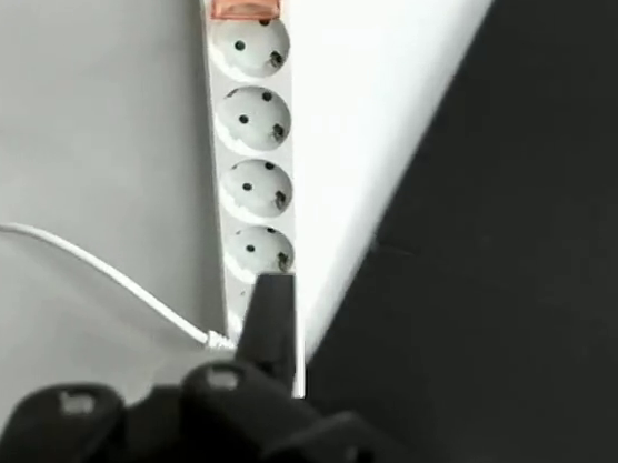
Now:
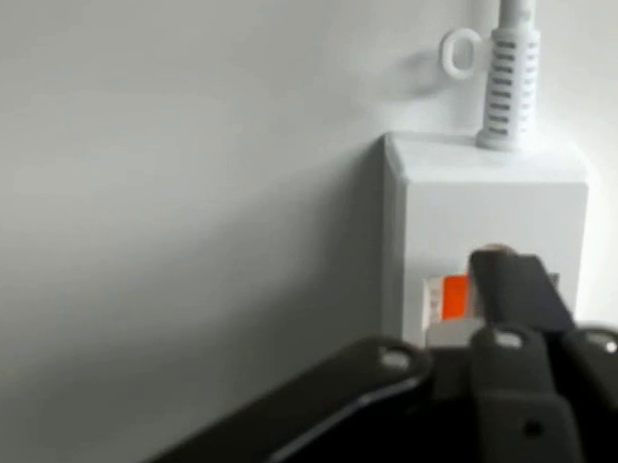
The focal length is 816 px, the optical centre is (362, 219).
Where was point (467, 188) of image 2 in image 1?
out of view
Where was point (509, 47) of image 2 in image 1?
out of view
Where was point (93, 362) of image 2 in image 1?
[41, 5]
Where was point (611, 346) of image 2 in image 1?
on the gripper
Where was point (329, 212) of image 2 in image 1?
out of view
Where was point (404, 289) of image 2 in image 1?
out of view
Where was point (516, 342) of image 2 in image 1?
on the gripper
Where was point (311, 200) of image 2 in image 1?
out of view
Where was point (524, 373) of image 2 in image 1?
on the gripper
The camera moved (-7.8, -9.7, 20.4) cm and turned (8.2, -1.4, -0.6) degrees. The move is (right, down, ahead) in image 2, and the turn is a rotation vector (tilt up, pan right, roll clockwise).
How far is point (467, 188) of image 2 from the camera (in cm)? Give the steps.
Same point in image 1: out of view, so can't triangulate
Depth by eye ~ 20.0 cm
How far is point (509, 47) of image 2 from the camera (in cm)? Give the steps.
Same point in image 1: out of view, so can't triangulate
Depth by eye ~ 20.8 cm
